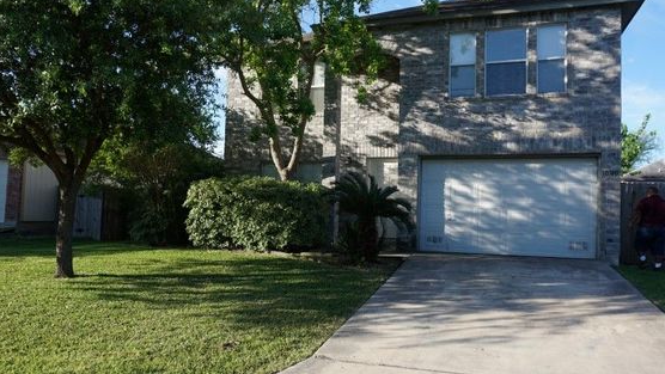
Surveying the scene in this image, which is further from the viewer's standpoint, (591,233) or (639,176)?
(639,176)

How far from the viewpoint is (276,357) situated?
568 cm

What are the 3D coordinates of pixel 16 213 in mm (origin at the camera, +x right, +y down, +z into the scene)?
(-10561, 878, 19505)

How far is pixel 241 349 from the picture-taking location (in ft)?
19.3

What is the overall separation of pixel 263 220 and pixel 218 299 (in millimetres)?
4957

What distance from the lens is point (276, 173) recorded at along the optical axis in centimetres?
1722

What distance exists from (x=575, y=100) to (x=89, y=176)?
12.8 m

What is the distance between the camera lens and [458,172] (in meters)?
14.2

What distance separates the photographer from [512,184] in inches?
538

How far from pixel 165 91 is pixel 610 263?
9627mm

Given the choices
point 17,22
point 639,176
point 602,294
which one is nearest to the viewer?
point 17,22

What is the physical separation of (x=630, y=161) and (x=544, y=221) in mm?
37625

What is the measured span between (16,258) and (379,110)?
9.14 m

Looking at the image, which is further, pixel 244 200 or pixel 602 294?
pixel 244 200

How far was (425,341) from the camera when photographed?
21.1 feet

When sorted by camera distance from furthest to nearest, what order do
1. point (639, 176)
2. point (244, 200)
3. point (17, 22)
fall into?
1. point (639, 176)
2. point (244, 200)
3. point (17, 22)

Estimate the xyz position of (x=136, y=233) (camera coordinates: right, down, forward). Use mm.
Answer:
(-5184, 1236, 15550)

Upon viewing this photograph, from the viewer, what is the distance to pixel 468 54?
14.1 m

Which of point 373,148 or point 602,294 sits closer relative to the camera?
point 602,294

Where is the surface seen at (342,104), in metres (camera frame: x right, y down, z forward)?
(0.27, -2.19, 15.72)

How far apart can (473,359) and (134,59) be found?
5.86 meters

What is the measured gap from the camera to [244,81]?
1401 centimetres

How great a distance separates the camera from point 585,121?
42.5 feet
